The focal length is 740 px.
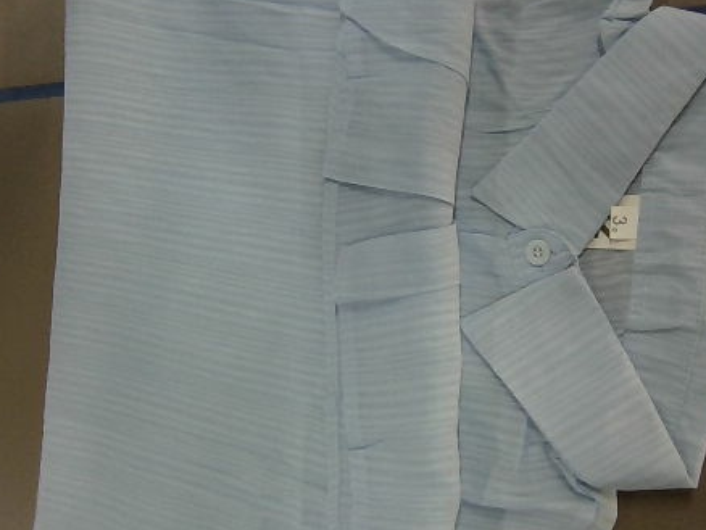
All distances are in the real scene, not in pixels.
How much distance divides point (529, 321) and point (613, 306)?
0.038 m

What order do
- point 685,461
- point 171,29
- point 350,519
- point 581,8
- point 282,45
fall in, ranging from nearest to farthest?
point 685,461, point 581,8, point 350,519, point 282,45, point 171,29

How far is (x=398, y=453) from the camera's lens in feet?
1.229

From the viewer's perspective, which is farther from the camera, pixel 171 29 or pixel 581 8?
pixel 171 29

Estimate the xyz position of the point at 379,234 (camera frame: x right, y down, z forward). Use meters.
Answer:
(0.014, -0.016, 0.382)

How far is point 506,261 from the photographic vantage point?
1.172ft

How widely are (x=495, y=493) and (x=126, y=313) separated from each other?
0.795 feet

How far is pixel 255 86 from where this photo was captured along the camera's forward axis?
0.427m

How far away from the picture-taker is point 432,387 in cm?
37.0

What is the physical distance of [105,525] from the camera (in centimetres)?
44.7

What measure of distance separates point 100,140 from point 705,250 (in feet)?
1.149

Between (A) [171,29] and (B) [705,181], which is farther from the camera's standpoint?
(A) [171,29]

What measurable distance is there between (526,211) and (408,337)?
85 millimetres

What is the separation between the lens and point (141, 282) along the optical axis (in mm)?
453

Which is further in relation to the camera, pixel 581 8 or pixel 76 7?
pixel 76 7

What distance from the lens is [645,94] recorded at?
0.333 m

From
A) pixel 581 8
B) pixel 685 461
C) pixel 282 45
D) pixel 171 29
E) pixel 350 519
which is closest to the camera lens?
pixel 685 461

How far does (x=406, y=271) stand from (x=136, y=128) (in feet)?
0.654

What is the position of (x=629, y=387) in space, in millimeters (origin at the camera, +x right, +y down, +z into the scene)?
(123, 55, 331)

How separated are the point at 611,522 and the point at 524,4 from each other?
0.247m

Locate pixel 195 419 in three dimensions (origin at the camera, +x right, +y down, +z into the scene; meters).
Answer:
(-0.090, 0.089, 0.428)

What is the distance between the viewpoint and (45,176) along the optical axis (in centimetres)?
49.6

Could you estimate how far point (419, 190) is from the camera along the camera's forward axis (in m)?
0.375
